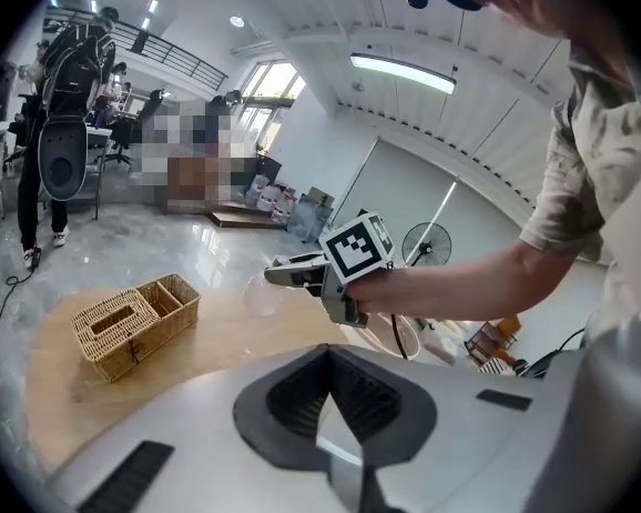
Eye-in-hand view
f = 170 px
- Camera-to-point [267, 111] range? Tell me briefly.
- Along the camera's viewing axis, point [267, 111] is 14.2 feet out.
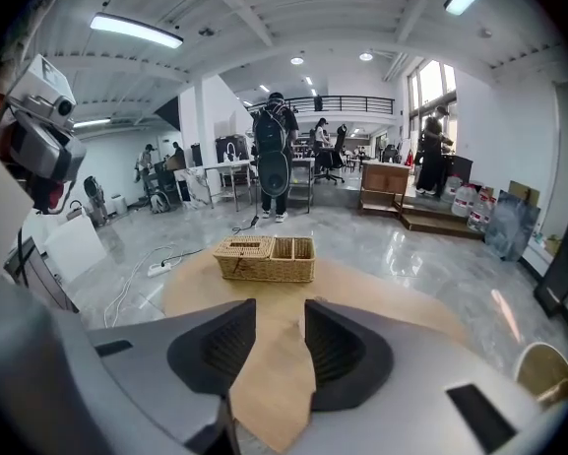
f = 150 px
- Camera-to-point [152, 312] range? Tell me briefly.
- Along the camera's viewing axis, point [152, 312] is 2.4 feet out.
